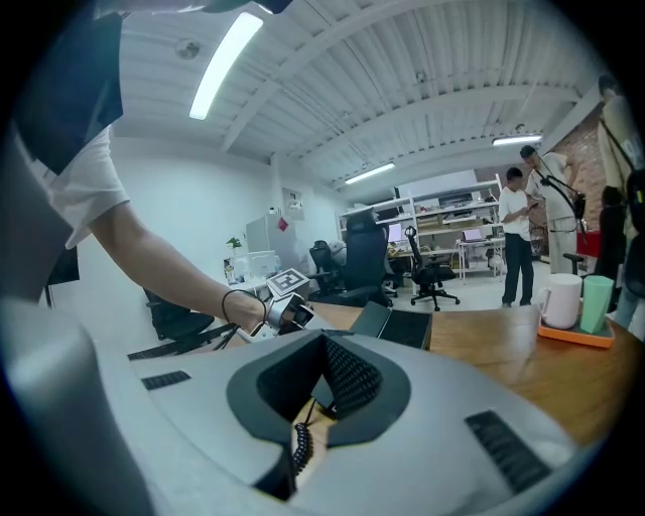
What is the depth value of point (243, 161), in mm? 2183 mm.
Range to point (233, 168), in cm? Maybe 205.1 cm.
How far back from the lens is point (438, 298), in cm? About 186.8 cm.
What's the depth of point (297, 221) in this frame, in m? I'd estimate 2.771 m.
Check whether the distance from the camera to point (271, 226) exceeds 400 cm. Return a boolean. false
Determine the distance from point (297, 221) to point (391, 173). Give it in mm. roughly 2724 mm
